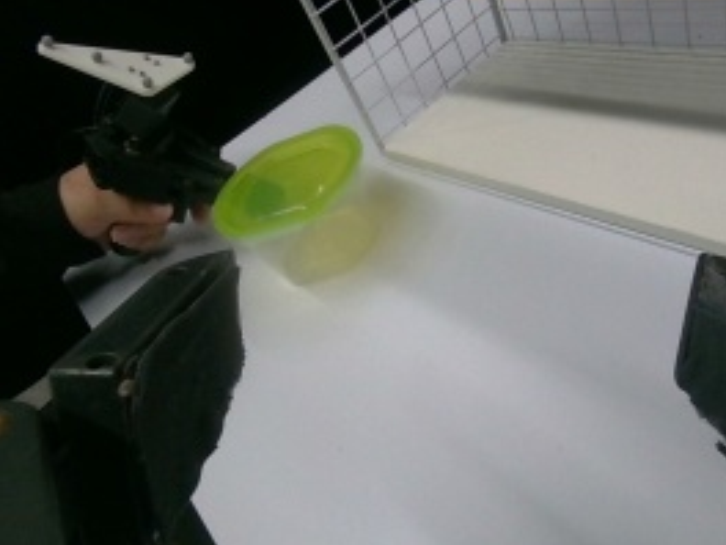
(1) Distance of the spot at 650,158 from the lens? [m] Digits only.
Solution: 0.318
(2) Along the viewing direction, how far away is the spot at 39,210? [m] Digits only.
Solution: 0.446
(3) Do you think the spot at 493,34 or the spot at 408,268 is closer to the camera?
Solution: spot at 408,268
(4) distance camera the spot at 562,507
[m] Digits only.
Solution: 0.225
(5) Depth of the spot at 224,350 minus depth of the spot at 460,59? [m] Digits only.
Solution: -0.439
